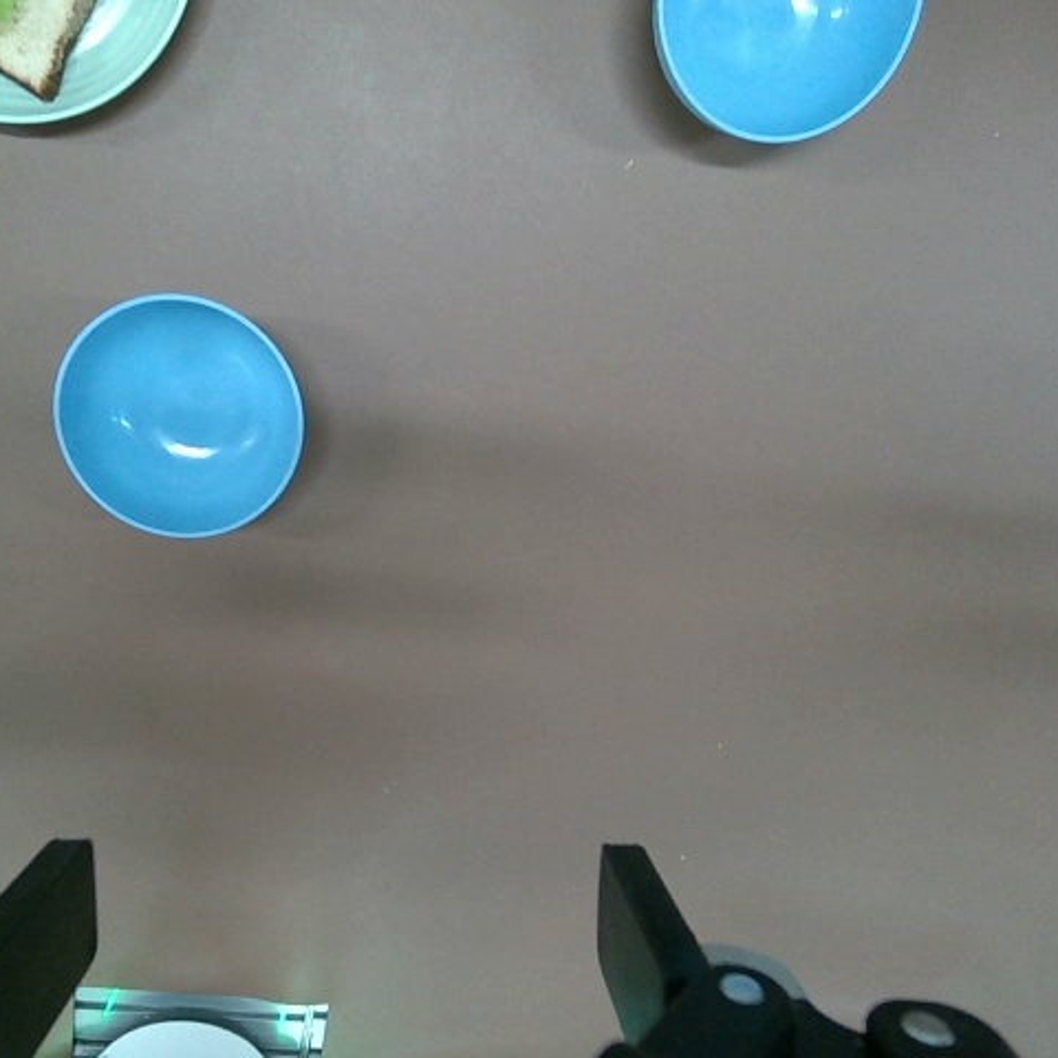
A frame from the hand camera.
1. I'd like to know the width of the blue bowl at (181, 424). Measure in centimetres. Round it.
13 cm
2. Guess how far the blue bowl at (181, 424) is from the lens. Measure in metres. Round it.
0.50 m
